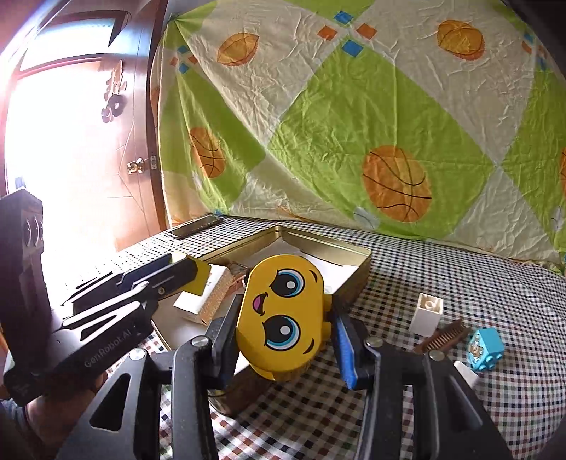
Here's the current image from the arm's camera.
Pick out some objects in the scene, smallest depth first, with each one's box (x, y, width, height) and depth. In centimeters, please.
metal tin box: [153, 225, 218, 191], 14.2 cm
brown comb: [413, 318, 59, 36], 17.9 cm
white toy block: [409, 293, 34, 44], 19.0 cm
white small box: [174, 264, 60, 61], 22.6 cm
black smartphone: [168, 215, 55, 24], 54.3 cm

